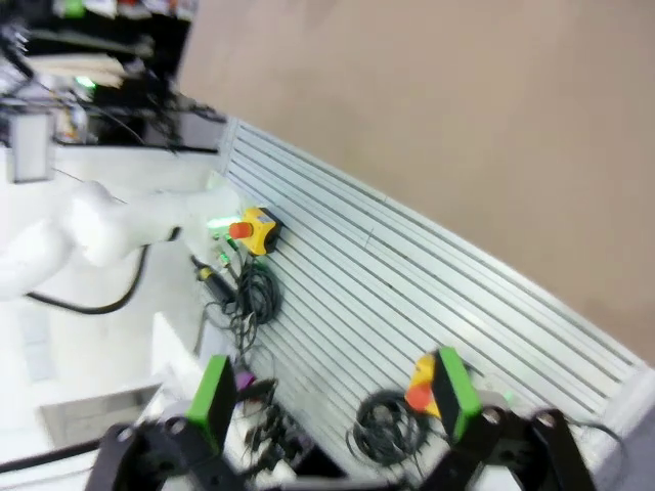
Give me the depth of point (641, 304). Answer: ~26.3 centimeters
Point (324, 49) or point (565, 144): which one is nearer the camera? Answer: point (565, 144)
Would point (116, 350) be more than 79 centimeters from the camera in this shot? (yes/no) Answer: yes
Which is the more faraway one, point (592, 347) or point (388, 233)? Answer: point (388, 233)
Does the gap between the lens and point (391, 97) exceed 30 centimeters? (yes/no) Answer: yes
